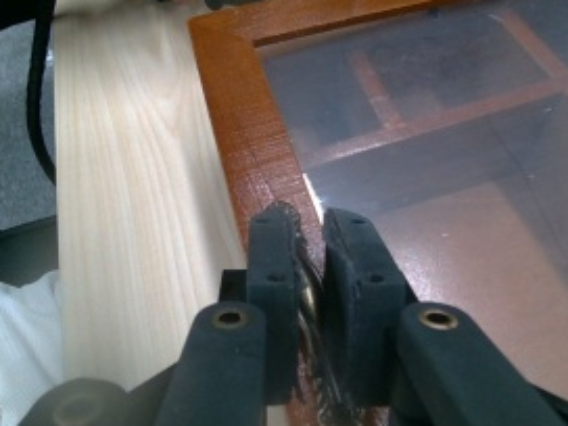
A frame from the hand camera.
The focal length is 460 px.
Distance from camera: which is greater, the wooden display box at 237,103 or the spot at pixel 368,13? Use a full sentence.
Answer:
Measured from the camera, the farther of the wooden display box at 237,103 and the spot at pixel 368,13 is the spot at pixel 368,13.
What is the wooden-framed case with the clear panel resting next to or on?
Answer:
It is on or right beside a pale, light-coloured wooden surface.
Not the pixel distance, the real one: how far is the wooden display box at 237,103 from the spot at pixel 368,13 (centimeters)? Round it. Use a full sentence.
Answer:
The wooden display box at 237,103 and the spot at pixel 368,13 sit about 8cm from each other.
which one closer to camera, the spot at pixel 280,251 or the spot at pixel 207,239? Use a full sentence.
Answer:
The nearer to the camera, of the spot at pixel 280,251 and the spot at pixel 207,239, is the spot at pixel 280,251.
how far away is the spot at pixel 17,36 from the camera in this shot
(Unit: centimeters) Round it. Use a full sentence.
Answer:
Judging by eye, the spot at pixel 17,36 is 142cm from the camera.
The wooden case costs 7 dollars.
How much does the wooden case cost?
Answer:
7 dollars
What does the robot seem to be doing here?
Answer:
The gripper seems to be holding or handling something at the edge of a wooden-framed box with a clear panel.
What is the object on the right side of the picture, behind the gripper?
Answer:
It is a brown wooden-framed box or case with a clear see-through panel.
